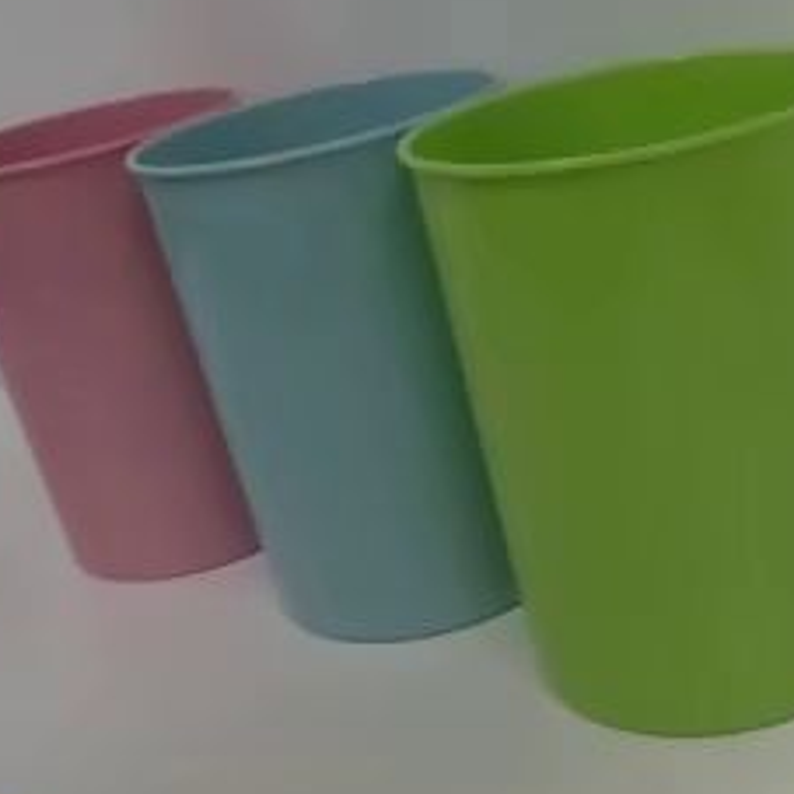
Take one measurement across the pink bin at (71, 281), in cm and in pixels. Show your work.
Real size ≈ 26.7 cm
Opposite edges: (71, 114), (186, 572)
Size in the image = √((186 − 71)² + (572 − 114)²) = 472 px
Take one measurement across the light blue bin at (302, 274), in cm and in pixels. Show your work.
Real size ≈ 25.7 cm
Opposite edges: (310, 91), (332, 633)
Size in the image = √((332 − 310)² + (633 − 91)²) = 542 px
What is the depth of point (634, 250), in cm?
43.1
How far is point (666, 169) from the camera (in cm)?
41.8
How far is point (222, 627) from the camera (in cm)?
66.1
